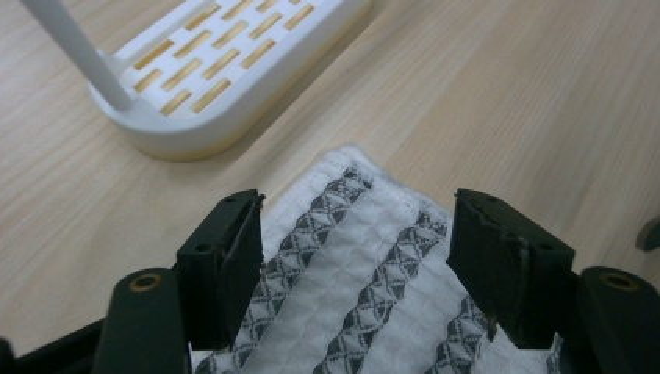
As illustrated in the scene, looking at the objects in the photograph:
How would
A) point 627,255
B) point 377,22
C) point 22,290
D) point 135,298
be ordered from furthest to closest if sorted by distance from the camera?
point 377,22, point 627,255, point 22,290, point 135,298

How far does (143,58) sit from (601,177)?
0.222 meters

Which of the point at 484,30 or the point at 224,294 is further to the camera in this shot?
the point at 484,30

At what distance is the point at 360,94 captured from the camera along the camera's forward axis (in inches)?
6.70

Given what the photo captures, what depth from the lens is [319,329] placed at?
0.417 ft

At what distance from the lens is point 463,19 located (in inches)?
7.71

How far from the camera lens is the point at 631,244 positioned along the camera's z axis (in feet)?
0.495

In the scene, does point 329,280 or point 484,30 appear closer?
point 329,280

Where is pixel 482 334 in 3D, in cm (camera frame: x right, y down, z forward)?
(5.9, 5.7, 13.0)

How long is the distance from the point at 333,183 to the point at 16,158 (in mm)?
136

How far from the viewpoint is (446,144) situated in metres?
0.163

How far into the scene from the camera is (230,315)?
0.073m

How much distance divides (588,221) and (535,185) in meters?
0.028

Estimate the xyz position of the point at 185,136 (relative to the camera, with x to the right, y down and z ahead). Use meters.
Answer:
(-0.056, -0.019, 0.131)

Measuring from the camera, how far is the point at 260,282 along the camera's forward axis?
5.10 inches

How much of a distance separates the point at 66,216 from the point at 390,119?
0.480ft

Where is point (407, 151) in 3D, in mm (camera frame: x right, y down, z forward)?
(37, -17, 160)

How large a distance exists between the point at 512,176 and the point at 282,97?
0.116 meters

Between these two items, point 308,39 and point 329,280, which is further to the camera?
point 308,39

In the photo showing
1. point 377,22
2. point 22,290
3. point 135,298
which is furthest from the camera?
point 377,22

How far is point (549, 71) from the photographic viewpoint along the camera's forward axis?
0.186 metres

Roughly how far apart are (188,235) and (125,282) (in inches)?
2.93

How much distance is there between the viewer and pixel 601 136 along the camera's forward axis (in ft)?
0.564
